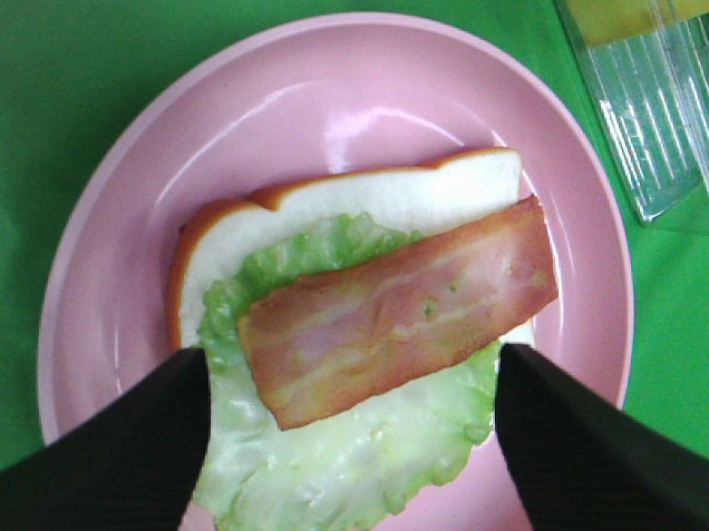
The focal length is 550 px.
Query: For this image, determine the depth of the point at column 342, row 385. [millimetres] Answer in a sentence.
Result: Looking through the camera, the point at column 342, row 385 is about 171 mm away.
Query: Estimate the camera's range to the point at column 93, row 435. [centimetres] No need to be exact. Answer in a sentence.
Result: Relative to the camera, the point at column 93, row 435 sits at a depth of 8 cm.
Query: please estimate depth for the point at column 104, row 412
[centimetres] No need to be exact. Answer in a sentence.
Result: The point at column 104, row 412 has a depth from the camera of 9 cm.
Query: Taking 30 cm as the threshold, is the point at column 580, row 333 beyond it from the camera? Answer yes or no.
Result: no
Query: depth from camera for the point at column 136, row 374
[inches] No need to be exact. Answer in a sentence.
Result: The point at column 136, row 374 is at a depth of 7 in.
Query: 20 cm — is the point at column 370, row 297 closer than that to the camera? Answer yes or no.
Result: yes
